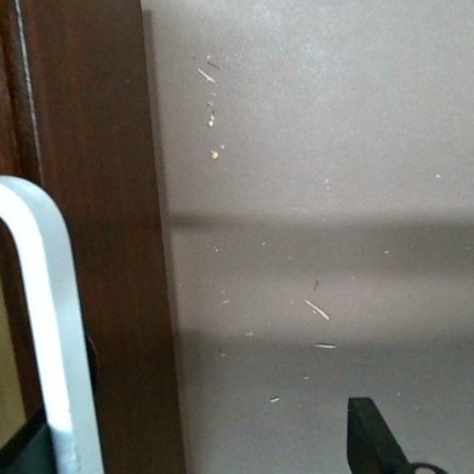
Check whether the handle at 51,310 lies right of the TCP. no
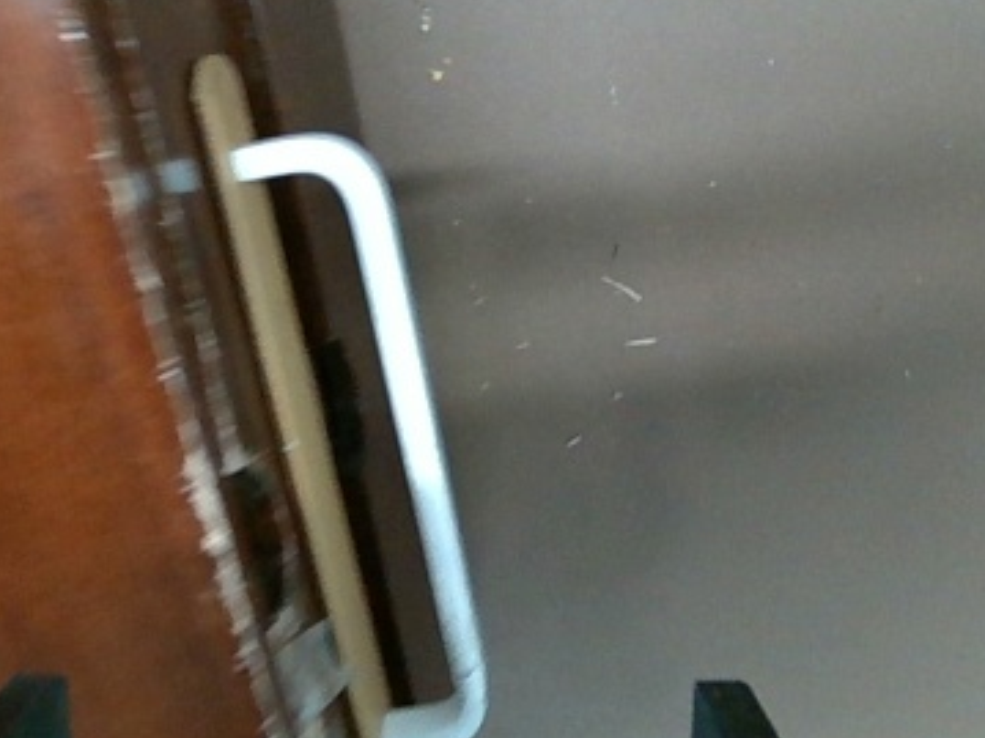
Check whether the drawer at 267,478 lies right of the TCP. no
